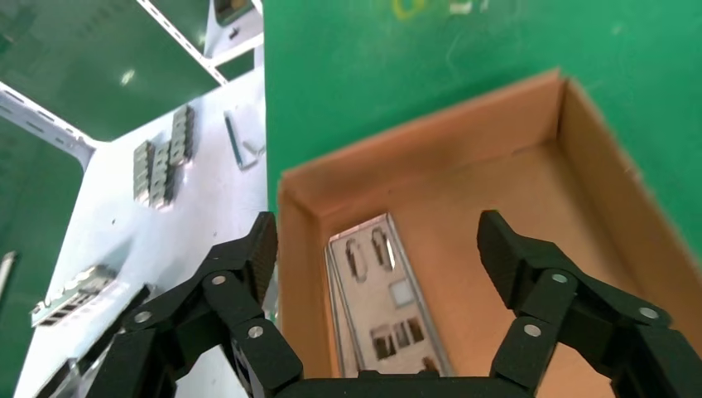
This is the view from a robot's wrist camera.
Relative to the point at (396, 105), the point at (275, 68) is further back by 3 inches.
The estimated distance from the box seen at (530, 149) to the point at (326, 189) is 5 inches.
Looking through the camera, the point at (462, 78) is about 11 inches away.
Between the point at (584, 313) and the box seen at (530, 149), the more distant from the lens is the box seen at (530, 149).
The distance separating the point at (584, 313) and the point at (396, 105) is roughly 9 inches.
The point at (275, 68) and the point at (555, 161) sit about 11 inches from each other.
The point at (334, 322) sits 9 inches from the camera.
